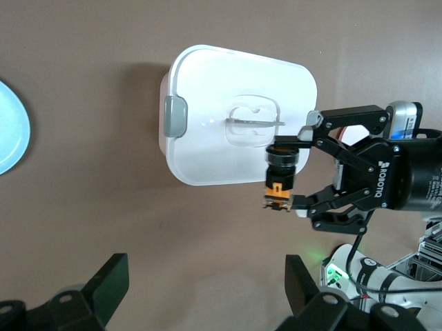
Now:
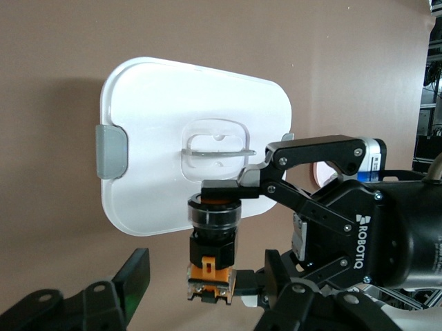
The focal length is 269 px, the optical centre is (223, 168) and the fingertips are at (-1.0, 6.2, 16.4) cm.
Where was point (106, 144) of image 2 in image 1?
[173, 110]
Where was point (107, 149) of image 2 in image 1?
[173, 115]
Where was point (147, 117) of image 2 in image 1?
[202, 91]
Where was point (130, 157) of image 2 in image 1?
[188, 122]
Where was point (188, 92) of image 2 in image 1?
[233, 72]
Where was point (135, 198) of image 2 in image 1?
[190, 154]
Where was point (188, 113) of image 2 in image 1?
[232, 89]
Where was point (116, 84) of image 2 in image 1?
[181, 65]
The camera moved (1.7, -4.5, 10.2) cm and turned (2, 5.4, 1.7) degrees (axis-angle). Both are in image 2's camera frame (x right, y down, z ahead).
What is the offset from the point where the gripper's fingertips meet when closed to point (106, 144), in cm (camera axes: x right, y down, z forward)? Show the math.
Same point in image 1: (173, 110)
Lens distortion: small
With the camera's turn undone = (173, 110) rotated by (-2, -5.4, -1.7) degrees = (145, 120)
Parallax in x = 145 − 106 = 39 px
Pixels from centre = 145 − 223 = -78 px
Depth = (focal length × move right − pixels from centre × move ahead) ÷ parallax = (269 × 1.7 − (-78) × 10.2) ÷ 39 = (457.3 − (-795.6)) ÷ 39 = 1252.9 ÷ 39 = 32.1 cm
Right of the camera = (x − centre x) × depth ÷ focal length = (106 − 223) × 32.1 ÷ 269 = -14.0 cm
Down from the camera = (y − centre y) × depth ÷ focal length = (144 − 168) × 32.1 ÷ 269 = -2.9 cm
From the fingertips = (right, down, depth) − fingertips = (-14.0, -2.9, 32.1) − (-1.0, 6.2, 16.4) = (-13.0, -9.1, 15.7) cm
Between the fingers? no
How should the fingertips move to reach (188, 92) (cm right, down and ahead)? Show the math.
Same point in image 1: (233, 72)
Lens distortion: small, but there's too little parallax to triangulate reliably
Estimated depth ≈ 36.4 cm
Right of the camera = (x − centre x) × depth ÷ focal length = (188 − 223) × 36.4 ÷ 269 = -4.7 cm
Down from the camera = (y − centre y) × depth ÷ focal length = (92 − 168) × 36.4 ÷ 269 = -10.3 cm
From the fingertips = (right, down, depth) − fingertips = (-4.7, -10.3, 36.4) − (-1.0, 6.2, 16.4) = (-3.7, -16.5, 20.0) cm
Between the fingers? no
